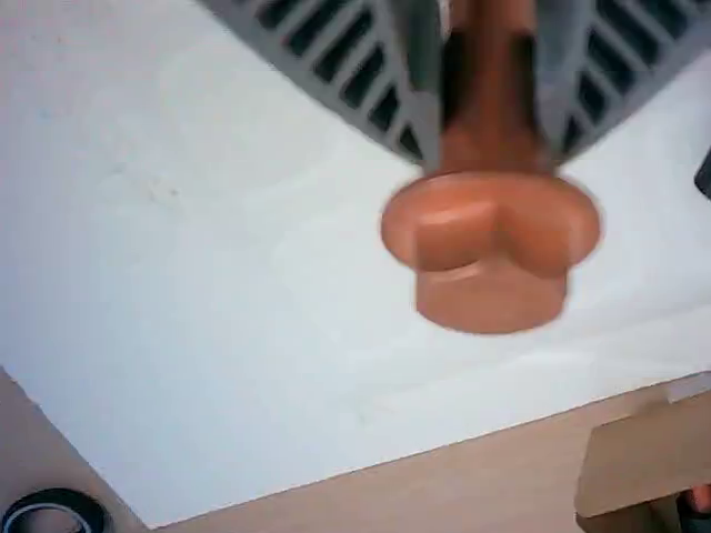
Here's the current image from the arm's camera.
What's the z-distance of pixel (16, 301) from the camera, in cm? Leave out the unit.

27.2

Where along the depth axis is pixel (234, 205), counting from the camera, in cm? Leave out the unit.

25.3

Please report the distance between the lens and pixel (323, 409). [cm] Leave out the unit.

28.8

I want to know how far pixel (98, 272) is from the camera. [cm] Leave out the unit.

27.1

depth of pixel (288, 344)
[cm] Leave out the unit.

28.4

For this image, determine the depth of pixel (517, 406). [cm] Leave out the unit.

28.8

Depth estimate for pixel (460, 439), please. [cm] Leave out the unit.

29.0

